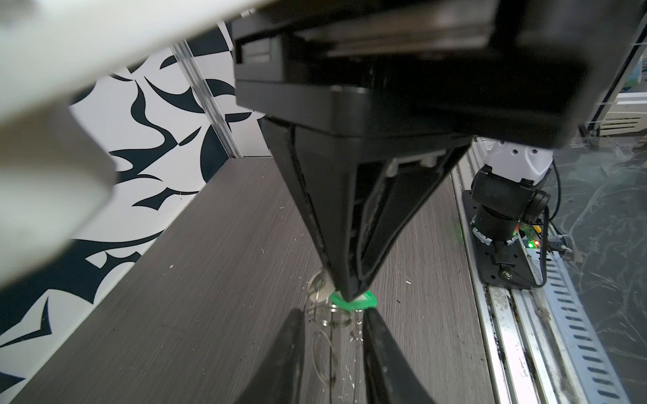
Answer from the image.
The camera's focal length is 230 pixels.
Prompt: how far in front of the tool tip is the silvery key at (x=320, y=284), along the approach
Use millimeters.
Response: 11

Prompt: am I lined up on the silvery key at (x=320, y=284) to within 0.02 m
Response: Yes.

